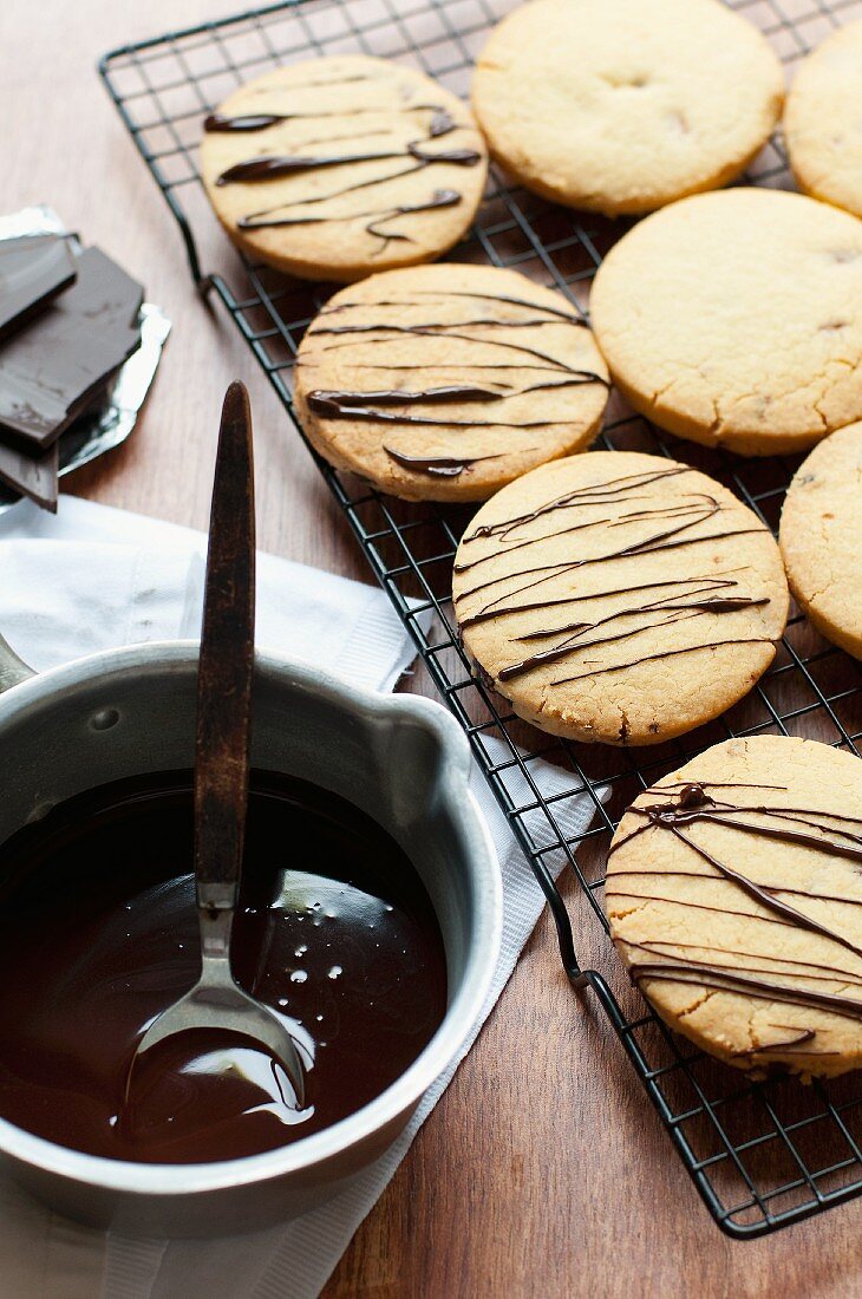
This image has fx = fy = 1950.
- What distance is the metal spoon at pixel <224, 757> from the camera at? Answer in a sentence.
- Seen from the camera, the metal spoon at pixel <224, 757> lies at a depth of 38.6 centimetres.
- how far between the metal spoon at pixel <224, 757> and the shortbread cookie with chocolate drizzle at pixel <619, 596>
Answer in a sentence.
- Measured point to point, the metal spoon at pixel <224, 757> and the shortbread cookie with chocolate drizzle at pixel <619, 596> are 13.9 centimetres apart.
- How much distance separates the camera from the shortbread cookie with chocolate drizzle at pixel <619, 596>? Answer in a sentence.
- From the viewpoint of this photo, the shortbread cookie with chocolate drizzle at pixel <619, 596> is 48.8 centimetres away.
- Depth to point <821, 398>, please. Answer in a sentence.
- From the lens, point <821, 398> is about 52.0 centimetres away.
